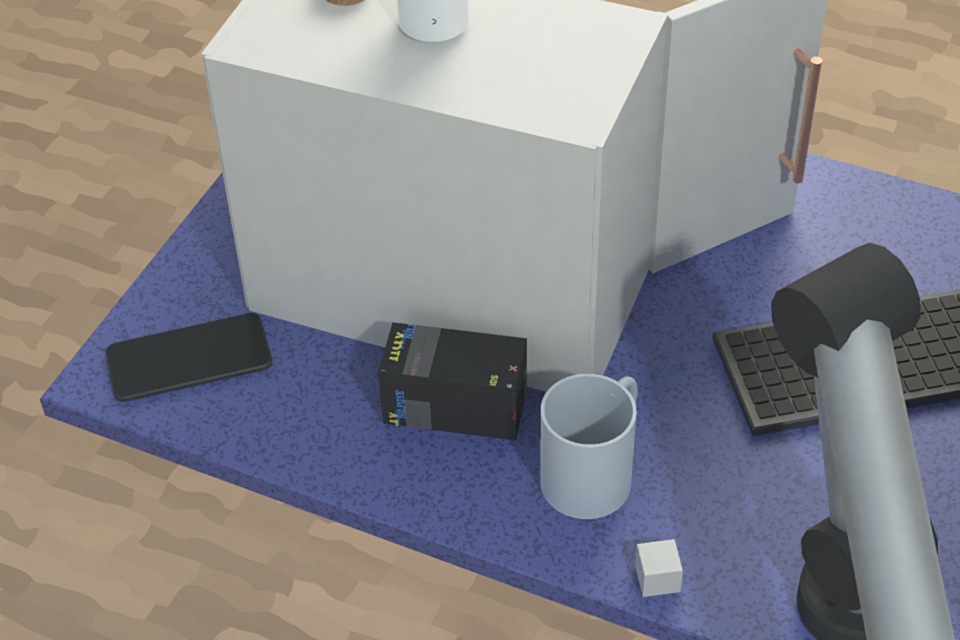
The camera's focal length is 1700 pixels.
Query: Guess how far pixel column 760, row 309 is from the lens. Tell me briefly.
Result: About 1.76 metres.
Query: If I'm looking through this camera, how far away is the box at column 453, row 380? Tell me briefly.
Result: About 1.60 metres from the camera.
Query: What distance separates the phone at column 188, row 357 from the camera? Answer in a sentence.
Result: It's roughly 1.72 metres from the lens.
